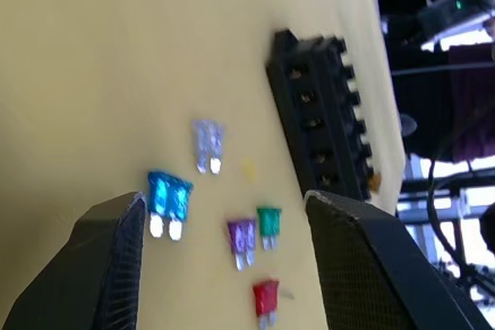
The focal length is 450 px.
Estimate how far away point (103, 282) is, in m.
0.06
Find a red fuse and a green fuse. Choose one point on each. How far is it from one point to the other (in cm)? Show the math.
Red fuse: at (265, 290), depth ≈ 18.2 cm
Green fuse: at (270, 214), depth ≈ 20.0 cm
Difference in the image plane ≈ 3.0 cm
Depth difference = 20.0 - 18.2 = 1.8 cm
Total distance = sqrt(difference in the image plane^2 + depth difference^2) = sqrt(3.0^2 + 1.8^2) = 3.5 cm
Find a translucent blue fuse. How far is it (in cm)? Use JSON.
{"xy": [169, 189], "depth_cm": 13.4}
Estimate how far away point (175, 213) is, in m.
0.14
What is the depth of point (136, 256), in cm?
8.2
